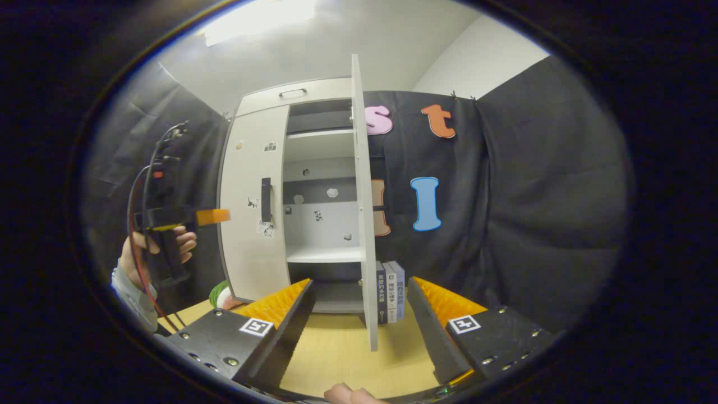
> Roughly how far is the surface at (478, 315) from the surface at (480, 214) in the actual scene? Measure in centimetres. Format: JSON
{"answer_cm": 100.8}
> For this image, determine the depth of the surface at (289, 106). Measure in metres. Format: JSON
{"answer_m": 0.535}
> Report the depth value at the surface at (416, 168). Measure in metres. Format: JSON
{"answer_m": 0.886}
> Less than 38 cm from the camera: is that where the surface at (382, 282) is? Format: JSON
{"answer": false}
